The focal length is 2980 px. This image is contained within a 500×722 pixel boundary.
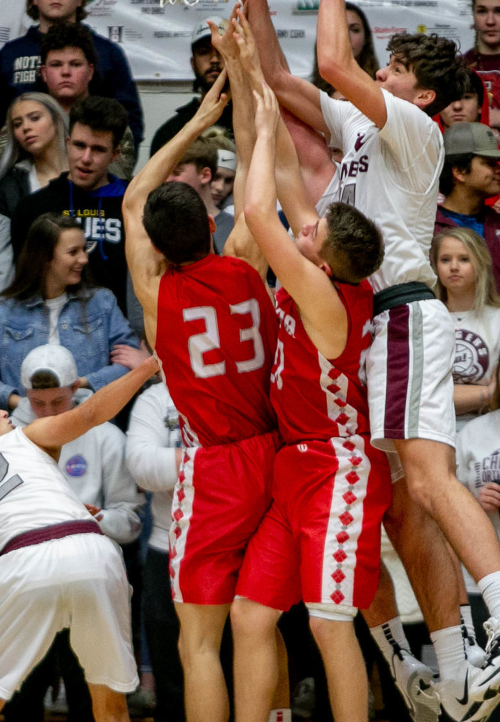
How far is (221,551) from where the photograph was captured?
10.9 m

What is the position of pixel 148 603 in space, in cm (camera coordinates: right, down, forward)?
(-46, 110, 1352)

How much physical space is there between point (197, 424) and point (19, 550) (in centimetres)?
96

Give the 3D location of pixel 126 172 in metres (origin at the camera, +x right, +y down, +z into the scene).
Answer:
(-0.69, -1.06, 16.66)

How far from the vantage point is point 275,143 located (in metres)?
10.9

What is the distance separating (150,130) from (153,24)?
0.71 metres

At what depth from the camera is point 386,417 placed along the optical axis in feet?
34.2

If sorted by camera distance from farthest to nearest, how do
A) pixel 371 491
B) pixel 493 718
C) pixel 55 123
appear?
pixel 55 123
pixel 493 718
pixel 371 491

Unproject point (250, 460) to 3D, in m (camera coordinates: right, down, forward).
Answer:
(0.00, 0.37, 11.06)

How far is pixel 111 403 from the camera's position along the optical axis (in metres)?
11.4

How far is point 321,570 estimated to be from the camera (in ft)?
34.0

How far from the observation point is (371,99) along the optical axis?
34.5 ft

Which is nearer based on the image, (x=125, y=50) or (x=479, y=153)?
(x=479, y=153)

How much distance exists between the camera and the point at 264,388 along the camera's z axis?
36.7 feet

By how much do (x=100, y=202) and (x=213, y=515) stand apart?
196 inches

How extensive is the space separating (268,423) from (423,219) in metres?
0.98

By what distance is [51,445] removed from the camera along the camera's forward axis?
12.1 metres

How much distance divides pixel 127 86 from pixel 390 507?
6.80m

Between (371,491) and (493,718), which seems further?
(493,718)

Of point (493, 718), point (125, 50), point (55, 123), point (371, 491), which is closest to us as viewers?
point (371, 491)

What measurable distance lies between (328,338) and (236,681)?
1.32 m

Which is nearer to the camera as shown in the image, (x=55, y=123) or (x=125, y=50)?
(x=55, y=123)

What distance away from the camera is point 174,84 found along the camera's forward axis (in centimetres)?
2013
